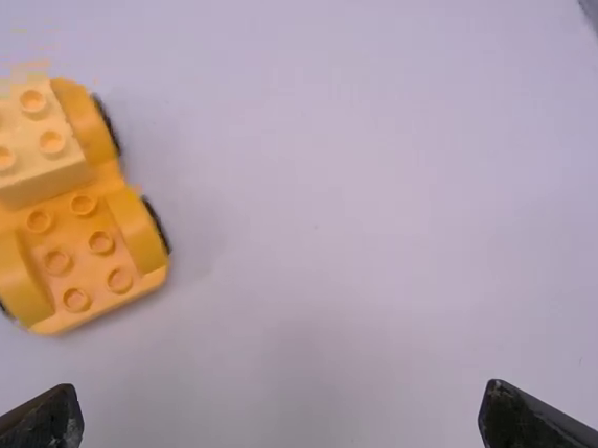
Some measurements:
The pale yellow block seen at (x=22, y=135) is located 0.12 metres from the end effector's fingertips.
